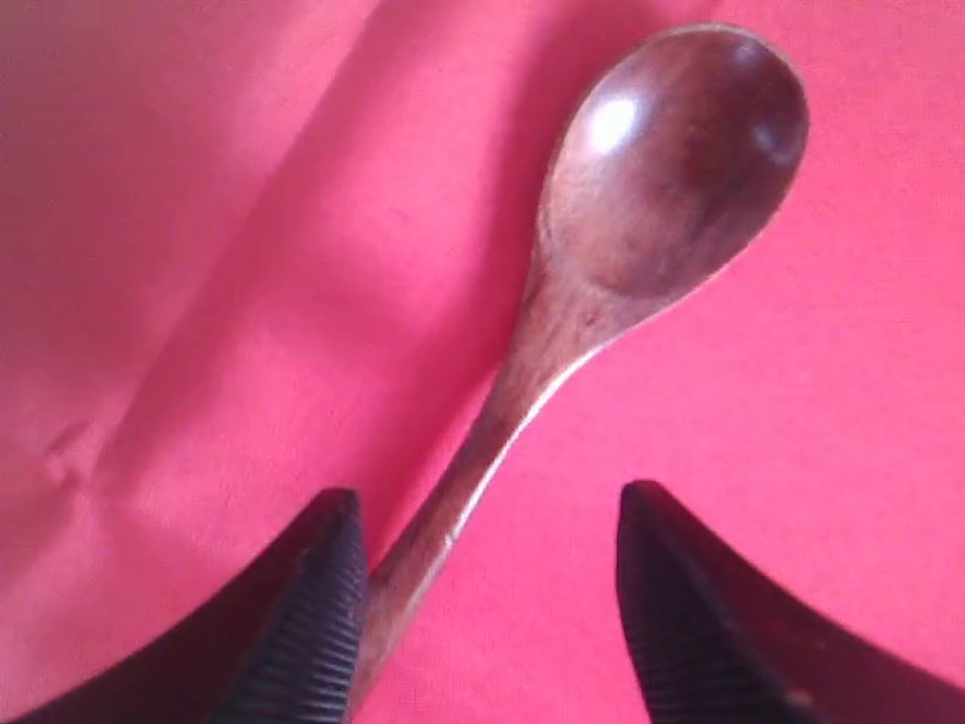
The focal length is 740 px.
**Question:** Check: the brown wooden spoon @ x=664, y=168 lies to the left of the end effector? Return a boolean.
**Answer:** False

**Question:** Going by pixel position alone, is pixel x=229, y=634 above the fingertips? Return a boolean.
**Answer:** False.

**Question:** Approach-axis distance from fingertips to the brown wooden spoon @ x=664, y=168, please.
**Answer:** 3.9 centimetres.

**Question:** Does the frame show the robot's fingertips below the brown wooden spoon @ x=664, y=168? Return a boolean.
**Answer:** True.

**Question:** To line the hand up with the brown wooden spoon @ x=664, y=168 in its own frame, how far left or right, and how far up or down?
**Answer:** Right: 3.3 centimetres, then up: 5.4 centimetres.

